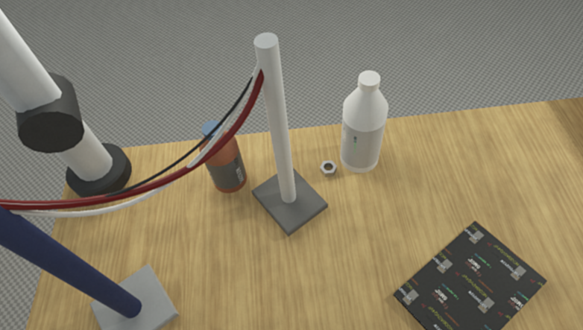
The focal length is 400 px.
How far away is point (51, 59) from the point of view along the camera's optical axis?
2227 millimetres

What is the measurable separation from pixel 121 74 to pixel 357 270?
193.4cm

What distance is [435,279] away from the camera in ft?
1.91

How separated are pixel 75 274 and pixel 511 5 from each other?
2.51 meters

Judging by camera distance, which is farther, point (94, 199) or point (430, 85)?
point (430, 85)

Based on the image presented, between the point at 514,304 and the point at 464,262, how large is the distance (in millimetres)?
81

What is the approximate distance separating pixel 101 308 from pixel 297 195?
34.3cm

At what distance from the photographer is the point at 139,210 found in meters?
0.69

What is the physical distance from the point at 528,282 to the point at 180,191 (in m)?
0.56

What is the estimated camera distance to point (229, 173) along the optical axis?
647 mm

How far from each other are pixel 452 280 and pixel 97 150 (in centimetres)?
59.4

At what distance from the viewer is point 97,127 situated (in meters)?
1.92

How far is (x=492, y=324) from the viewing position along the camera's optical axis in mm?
544

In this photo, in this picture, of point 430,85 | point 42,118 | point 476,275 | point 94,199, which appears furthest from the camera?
point 430,85

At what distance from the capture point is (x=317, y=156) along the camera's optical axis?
28.63 inches

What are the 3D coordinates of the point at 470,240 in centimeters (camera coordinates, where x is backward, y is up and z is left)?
(-61.1, -11.6, -27.2)

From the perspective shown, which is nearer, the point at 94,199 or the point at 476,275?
the point at 94,199

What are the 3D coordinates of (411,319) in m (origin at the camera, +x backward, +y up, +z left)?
(-0.562, -0.218, -0.168)

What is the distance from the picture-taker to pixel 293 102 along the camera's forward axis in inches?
75.83

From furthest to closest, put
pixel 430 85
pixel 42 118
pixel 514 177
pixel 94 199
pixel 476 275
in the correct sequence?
pixel 430 85 > pixel 514 177 > pixel 476 275 > pixel 42 118 > pixel 94 199

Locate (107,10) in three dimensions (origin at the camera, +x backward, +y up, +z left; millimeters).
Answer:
(-2458, 964, 1143)

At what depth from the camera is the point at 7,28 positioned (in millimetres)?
465
